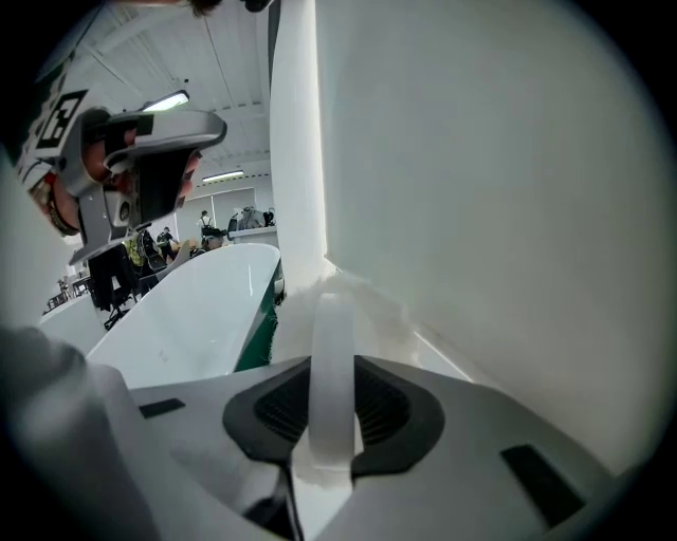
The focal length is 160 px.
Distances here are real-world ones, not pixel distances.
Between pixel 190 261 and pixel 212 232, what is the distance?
77.9cm

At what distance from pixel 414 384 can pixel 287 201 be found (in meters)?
0.561

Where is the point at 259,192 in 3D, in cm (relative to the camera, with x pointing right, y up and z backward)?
(-254.9, 258.6, -443.2)

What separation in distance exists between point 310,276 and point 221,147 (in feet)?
12.642

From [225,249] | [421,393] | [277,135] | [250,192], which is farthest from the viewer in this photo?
[250,192]

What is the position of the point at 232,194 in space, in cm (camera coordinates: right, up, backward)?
(-343.2, 253.1, -421.6)

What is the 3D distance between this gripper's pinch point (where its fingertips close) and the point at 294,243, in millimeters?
485

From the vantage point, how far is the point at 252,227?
1312 mm

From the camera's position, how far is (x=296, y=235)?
1.743 feet

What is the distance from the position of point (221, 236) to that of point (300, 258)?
1358 mm

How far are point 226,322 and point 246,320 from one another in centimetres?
49.3

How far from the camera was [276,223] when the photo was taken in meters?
0.502

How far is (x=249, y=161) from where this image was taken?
2.993 meters

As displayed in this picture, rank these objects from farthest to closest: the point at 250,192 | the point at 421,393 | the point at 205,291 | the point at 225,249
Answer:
the point at 250,192 → the point at 225,249 → the point at 205,291 → the point at 421,393

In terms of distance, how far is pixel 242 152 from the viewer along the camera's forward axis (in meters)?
2.724

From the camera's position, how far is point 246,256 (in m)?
0.916

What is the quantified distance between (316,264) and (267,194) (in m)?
5.168

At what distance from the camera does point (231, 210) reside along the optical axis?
4343 mm

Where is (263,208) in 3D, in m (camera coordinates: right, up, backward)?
(-2.435, 2.101, -4.612)

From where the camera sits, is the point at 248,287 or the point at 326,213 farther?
the point at 248,287

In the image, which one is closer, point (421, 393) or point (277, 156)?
point (421, 393)

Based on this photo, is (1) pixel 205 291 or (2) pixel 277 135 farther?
(1) pixel 205 291

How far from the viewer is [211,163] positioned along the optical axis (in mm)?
2695

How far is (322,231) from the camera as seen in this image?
1.815ft

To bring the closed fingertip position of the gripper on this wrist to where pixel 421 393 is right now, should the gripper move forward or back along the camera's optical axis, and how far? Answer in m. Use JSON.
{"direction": "back", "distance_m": 0.050}

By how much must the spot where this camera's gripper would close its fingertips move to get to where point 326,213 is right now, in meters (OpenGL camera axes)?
(-0.041, 0.260, -0.418)
